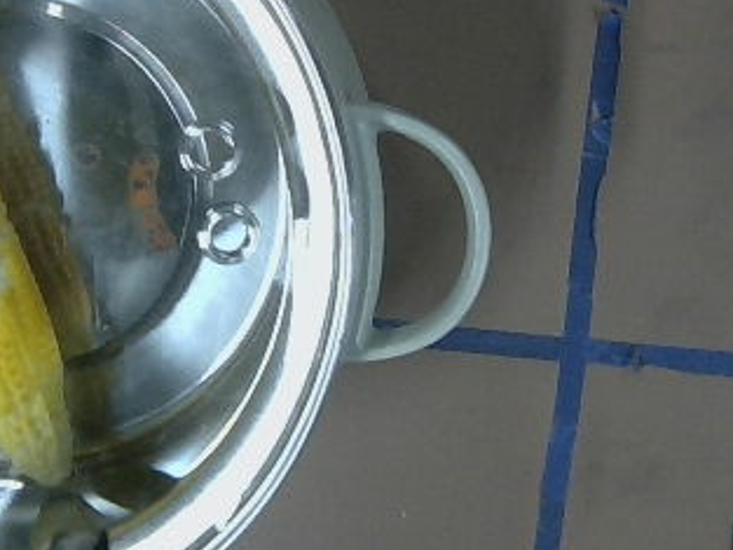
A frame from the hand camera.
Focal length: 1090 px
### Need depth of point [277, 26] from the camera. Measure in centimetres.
The camera is 28 cm from point [277, 26].

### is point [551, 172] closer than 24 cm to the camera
No.

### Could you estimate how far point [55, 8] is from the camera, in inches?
Depth: 14 in.

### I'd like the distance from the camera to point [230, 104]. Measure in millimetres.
Roughly 358 mm from the viewpoint.

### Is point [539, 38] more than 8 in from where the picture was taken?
Yes.

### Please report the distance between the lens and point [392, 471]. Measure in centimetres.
About 44 cm from the camera.

